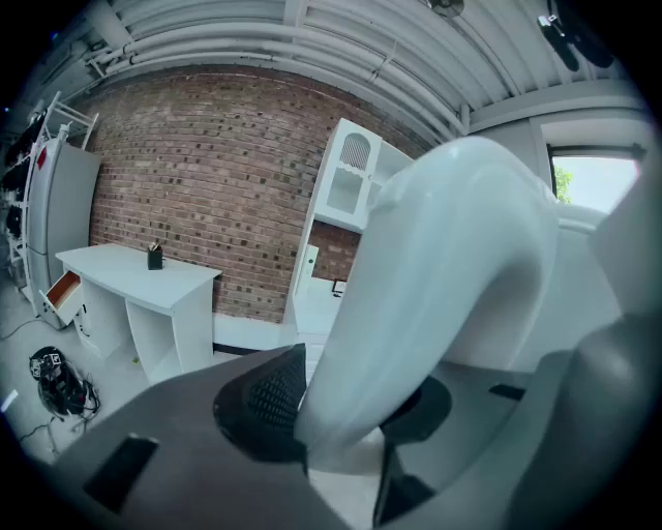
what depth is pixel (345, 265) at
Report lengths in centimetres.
The camera is separated from pixel (345, 265) by 135.5 centimetres.
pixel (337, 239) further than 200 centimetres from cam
nope
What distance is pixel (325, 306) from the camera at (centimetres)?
From the lens, pixel (325, 306) is about 91.0 centimetres away.
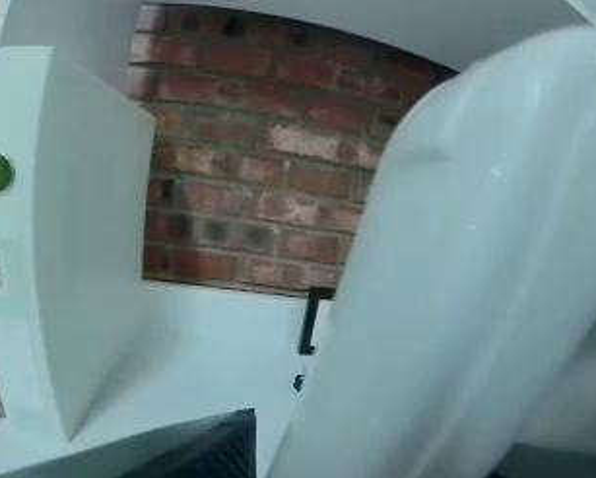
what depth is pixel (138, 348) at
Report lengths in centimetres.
The camera is separated from pixel (138, 348) by 37.5 centimetres.
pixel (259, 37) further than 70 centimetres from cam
nope
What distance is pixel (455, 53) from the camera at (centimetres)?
From the lens, pixel (455, 53) is about 38.6 centimetres away.
